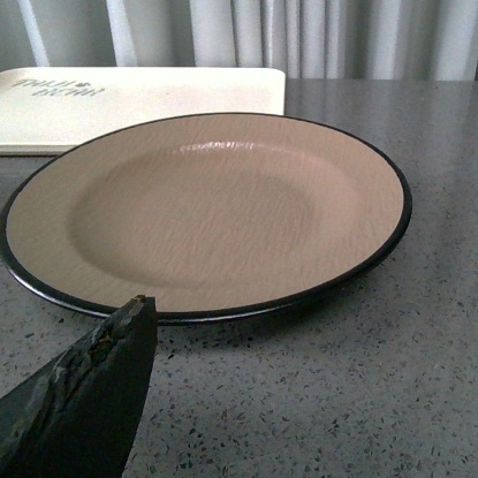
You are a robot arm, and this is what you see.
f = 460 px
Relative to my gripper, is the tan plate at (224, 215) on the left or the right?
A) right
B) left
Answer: B
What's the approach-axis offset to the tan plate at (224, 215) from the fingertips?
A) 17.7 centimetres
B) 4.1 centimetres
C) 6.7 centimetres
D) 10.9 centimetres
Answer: A
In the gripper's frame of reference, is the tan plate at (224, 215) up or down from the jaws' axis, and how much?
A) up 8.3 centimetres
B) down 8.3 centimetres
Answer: B
